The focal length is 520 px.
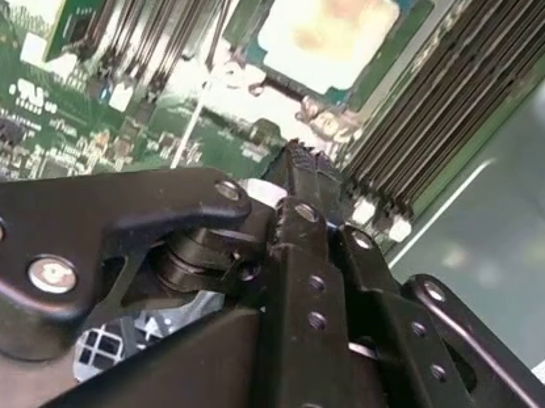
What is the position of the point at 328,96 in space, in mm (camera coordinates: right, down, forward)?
(23, -44, 215)

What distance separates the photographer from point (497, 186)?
0.22m

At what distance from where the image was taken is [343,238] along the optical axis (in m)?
0.13

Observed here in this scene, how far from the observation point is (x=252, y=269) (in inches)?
4.49

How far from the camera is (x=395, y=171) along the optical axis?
0.24m

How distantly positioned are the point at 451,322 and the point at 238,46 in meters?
0.14

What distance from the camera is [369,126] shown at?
22.6cm

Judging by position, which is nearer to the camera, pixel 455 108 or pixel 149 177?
pixel 149 177

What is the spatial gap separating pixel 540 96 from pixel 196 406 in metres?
0.21

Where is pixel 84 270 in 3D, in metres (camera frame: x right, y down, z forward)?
(-0.026, 0.009, 0.073)

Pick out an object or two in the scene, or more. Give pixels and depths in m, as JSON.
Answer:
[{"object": "cpu", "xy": [332, 15], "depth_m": 0.194}]

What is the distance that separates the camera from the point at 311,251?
111mm

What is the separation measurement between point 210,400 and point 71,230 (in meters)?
0.03

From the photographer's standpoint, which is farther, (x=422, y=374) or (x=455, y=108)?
(x=455, y=108)

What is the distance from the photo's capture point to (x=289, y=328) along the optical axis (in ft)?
0.25

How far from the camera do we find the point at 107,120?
226mm

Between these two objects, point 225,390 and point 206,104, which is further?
point 206,104

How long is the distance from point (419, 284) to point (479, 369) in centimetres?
2.3
